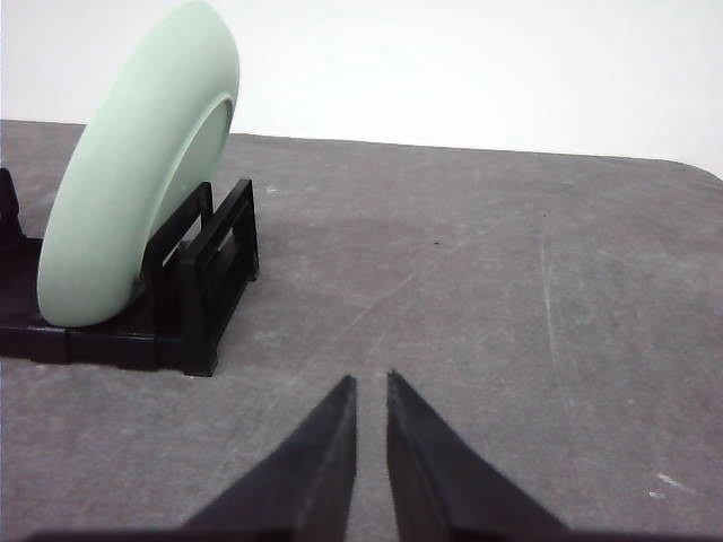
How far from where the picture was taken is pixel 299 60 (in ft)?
2.149

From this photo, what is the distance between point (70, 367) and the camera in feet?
0.986

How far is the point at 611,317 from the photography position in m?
0.373

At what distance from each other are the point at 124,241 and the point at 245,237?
5.34 inches

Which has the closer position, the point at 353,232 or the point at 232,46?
the point at 232,46

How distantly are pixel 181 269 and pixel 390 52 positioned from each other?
1.597 ft

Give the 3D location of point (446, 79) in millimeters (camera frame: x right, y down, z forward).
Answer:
(97, -245, 660)

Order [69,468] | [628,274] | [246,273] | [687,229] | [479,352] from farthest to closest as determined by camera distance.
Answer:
[687,229]
[628,274]
[246,273]
[479,352]
[69,468]

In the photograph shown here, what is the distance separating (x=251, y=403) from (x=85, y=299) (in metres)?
0.100

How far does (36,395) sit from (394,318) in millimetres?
217

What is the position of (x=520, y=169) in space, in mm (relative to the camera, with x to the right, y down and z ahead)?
(185, -124, 637)

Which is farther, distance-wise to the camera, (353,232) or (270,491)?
(353,232)

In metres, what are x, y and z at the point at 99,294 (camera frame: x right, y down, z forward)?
(-0.132, 0.012, 0.250)

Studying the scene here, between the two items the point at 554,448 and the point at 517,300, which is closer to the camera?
the point at 554,448

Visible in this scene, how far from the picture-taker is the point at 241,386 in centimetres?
29.5

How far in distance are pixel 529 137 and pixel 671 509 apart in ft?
1.777

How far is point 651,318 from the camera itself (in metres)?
0.374

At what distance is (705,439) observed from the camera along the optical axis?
0.279 metres

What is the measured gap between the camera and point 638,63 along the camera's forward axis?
641 mm

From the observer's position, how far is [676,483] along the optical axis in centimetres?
25.4

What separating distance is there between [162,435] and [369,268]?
0.206m

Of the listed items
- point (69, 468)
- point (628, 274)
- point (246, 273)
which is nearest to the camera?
point (69, 468)

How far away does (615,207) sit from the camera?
21.69 inches
